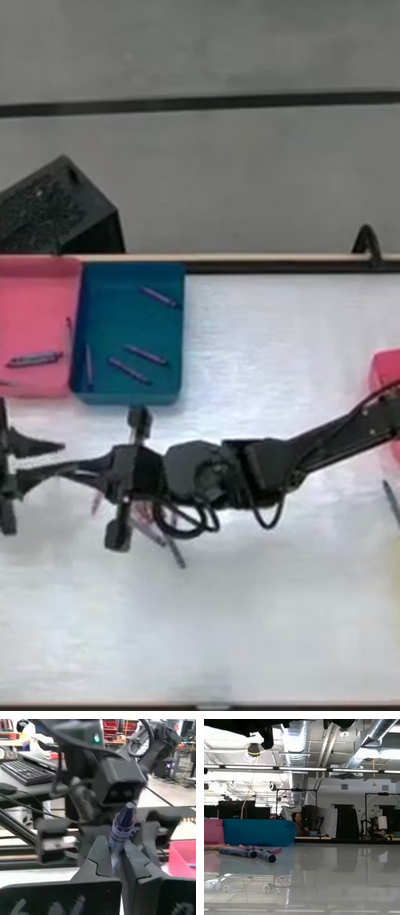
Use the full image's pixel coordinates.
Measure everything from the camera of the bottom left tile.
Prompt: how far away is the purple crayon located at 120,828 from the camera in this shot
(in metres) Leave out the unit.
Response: 0.082

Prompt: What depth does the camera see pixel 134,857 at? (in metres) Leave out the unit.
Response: 0.078

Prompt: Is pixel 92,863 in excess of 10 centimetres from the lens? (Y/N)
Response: N

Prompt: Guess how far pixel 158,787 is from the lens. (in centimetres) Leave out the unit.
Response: 397.1

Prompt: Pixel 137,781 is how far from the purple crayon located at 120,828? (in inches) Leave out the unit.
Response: 4.9

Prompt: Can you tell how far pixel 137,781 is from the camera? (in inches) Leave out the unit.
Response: 7.7

